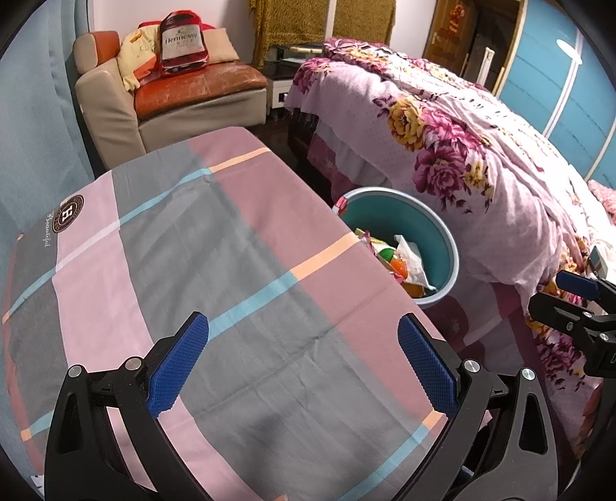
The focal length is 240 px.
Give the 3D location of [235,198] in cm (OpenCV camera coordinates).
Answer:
(-8.4, -6.8, 29.2)

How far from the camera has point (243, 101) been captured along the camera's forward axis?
95.3 cm

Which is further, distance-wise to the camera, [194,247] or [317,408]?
[194,247]

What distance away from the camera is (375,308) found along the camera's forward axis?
22.8 cm

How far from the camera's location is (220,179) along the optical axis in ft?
1.02

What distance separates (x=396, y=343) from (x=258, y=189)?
25.1 centimetres

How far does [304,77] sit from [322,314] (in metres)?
0.75

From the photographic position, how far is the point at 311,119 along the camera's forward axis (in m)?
0.67

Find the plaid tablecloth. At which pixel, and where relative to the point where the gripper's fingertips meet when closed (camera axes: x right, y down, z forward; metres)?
[185,251], offset (-0.130, -0.035, 0.113)

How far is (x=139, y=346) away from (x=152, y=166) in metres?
0.29

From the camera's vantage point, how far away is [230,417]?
0.516ft

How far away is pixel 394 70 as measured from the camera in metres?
0.51

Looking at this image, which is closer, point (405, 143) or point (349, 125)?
point (405, 143)

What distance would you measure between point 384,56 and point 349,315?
0.91 metres

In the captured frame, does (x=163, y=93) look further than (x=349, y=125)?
Yes

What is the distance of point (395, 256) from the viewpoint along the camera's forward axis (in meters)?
0.35

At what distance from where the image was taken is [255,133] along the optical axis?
130.8cm

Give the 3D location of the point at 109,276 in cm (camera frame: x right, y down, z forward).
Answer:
(-22.8, 3.0, 21.3)
